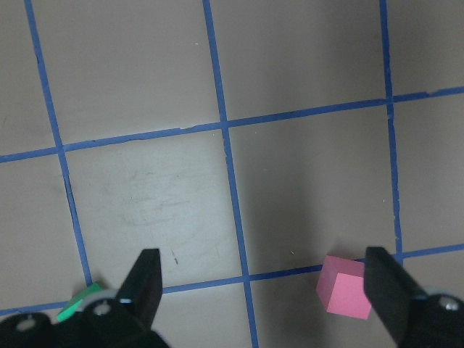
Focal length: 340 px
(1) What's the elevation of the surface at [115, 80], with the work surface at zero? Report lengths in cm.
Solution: 0.0 cm
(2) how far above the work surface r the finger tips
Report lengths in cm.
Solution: 33.6 cm
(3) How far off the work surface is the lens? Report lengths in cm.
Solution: 48.6 cm
